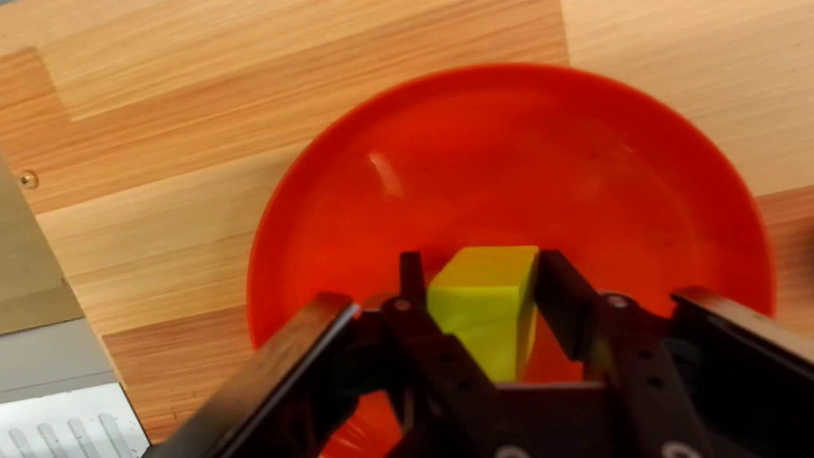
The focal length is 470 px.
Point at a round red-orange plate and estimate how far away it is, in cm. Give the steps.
Position in the image: (498, 154)
Edge pixels: (265, 212), (742, 183)
Size in the image = √((742 - 265)² + (212 - 183)²) = 478 px
Real size ≈ 16.9 cm
Depth = focal length × real size / size in the image = 470 × 16.9 / 478 = 16.6 cm
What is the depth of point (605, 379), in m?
0.102
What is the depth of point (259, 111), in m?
0.182
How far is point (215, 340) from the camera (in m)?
0.220
